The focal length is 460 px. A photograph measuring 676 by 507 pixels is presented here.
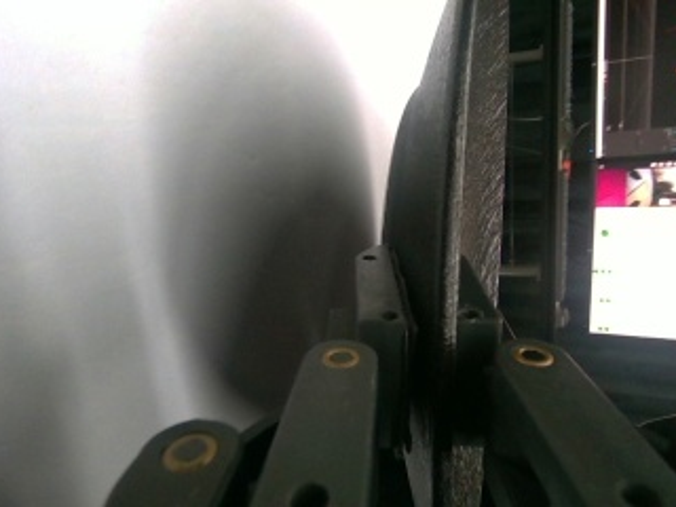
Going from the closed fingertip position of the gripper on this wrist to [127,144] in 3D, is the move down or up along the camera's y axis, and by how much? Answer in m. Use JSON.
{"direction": "up", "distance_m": 0.036}

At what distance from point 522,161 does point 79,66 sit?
1737 mm

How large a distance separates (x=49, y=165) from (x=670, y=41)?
5.692 feet

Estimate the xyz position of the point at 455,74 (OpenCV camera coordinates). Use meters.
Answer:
(0.020, -0.031, 0.077)

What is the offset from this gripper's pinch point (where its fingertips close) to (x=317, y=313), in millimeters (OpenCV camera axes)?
(-25, 20, 107)

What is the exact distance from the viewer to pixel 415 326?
0.087 m

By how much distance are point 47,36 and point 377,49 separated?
0.198 metres

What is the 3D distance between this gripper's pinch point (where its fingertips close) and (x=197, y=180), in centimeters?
7.3

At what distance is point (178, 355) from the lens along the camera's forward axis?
0.140 meters

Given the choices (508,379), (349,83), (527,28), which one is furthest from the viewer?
(527,28)

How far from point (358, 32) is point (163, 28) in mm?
137

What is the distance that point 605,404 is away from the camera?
2.33 inches

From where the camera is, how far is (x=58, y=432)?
0.108 metres

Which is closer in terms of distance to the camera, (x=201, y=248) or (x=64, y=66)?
(x=64, y=66)

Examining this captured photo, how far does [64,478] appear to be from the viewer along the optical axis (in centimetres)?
11.0

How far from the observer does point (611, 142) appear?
1449 millimetres

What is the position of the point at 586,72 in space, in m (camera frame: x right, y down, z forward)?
(0.805, -0.585, 1.431)

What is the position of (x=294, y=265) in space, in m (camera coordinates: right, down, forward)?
(-0.018, 0.005, 0.198)

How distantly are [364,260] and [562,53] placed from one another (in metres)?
1.207

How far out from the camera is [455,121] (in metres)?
0.077

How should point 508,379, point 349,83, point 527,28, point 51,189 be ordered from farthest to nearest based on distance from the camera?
point 527,28 > point 349,83 > point 51,189 > point 508,379

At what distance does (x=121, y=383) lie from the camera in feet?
0.403

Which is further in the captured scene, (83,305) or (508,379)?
(83,305)

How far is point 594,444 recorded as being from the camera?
52 mm

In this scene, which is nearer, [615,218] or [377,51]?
[377,51]

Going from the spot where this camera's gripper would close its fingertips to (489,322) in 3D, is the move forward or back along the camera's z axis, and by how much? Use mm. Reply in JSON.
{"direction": "back", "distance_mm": 36}

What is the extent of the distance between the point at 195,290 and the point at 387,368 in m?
0.083
